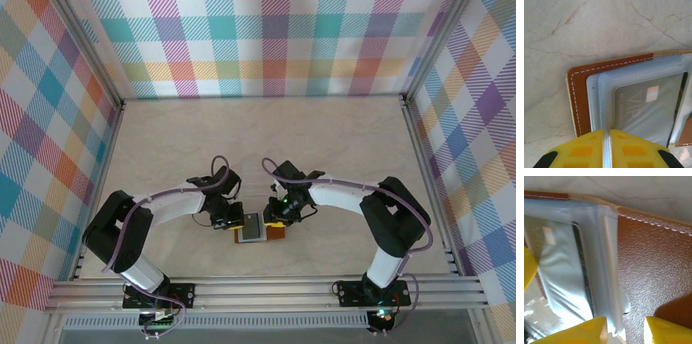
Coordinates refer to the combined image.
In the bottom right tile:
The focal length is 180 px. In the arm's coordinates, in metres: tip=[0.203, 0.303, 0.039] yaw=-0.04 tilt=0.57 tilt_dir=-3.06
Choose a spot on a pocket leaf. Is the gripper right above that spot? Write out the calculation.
Pocket leaf: pixel (608, 265)
Going straight down, the gripper lands at: (637, 310)
Error right in the picture ≈ -0.019 m
Error up in the picture ≈ 0.022 m
Picture right, in the arm's axes = (cos(yaw), sin(yaw)) = (cos(-0.04), sin(-0.04)) = (0.999, -0.040)
Picture up, in the arm's axes = (-sin(yaw), cos(yaw)) = (0.040, 0.999)
Move = error right * picture right + error up * picture up = -0.019 * (0.999, -0.040) + 0.022 * (0.040, 0.999) = (-0.018, 0.023) m
New position = tip + move = (0.203, 0.303) + (-0.018, 0.023) = (0.185, 0.326) m
Length of the move = sqrt((-0.018)^2 + 0.023^2) = 0.029 m
Lined up (within 0.02 m)? 0.029 >= 0.02, so no
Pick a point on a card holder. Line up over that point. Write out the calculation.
Card holder: pixel (685, 279)
Going straight down, the gripper lands at: (637, 310)
Error right in the picture ≈ 0.022 m
Error up in the picture ≈ 0.031 m
Picture right, in the arm's axes = (cos(yaw), sin(yaw)) = (cos(-0.04), sin(-0.04)) = (0.999, -0.040)
Picture up, in the arm's axes = (-sin(yaw), cos(yaw)) = (0.040, 0.999)
Move = error right * picture right + error up * picture up = 0.022 * (0.999, -0.040) + 0.031 * (0.040, 0.999) = (0.023, 0.030) m
New position = tip + move = (0.203, 0.303) + (0.023, 0.030) = (0.226, 0.333) m
Length of the move = sqrt(0.023^2 + 0.030^2) = 0.038 m
Lined up before moving (within 0.02 m)? 0.038 >= 0.02, so no
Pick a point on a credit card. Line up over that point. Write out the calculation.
Credit card: pixel (552, 251)
Going straight down, the gripper lands at: (637, 310)
Error right in the picture ≈ -0.061 m
Error up in the picture ≈ 0.022 m
Picture right, in the arm's axes = (cos(yaw), sin(yaw)) = (cos(-0.04), sin(-0.04)) = (0.999, -0.040)
Picture up, in the arm's axes = (-sin(yaw), cos(yaw)) = (0.040, 0.999)
Move = error right * picture right + error up * picture up = -0.061 * (0.999, -0.040) + 0.022 * (0.040, 0.999) = (-0.060, 0.024) m
New position = tip + move = (0.203, 0.303) + (-0.060, 0.024) = (0.143, 0.327) m
Length of the move = sqrt((-0.060)^2 + 0.024^2) = 0.065 m
Lined up before moving (within 0.02 m)? 0.065 >= 0.02, so no
